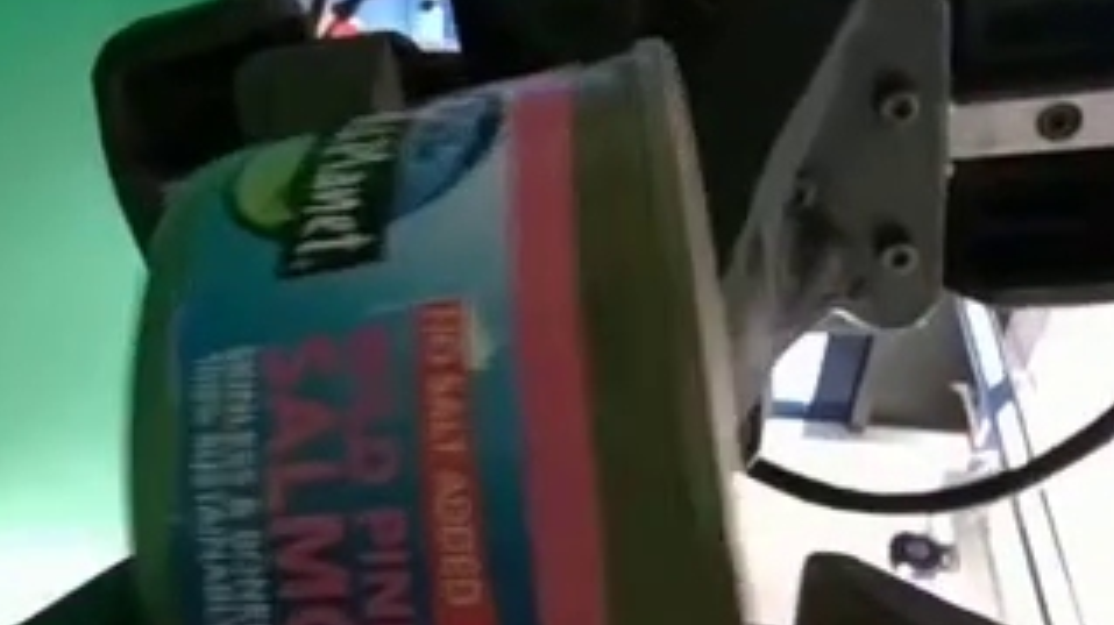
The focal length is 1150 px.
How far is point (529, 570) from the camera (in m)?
0.083
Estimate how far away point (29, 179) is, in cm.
37.4
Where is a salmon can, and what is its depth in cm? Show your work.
Pixel: (438, 459)
Opposite edges: (138, 544), (726, 489)
Span in the image = √((726 - 138)² + (544 - 489)²) = 591 px
Actual span ≈ 4.5 cm
Distance = focal length × actual span / span in the image = 1150 × 4.5 / 591 = 8.8 cm
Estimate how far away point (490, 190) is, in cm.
9.1
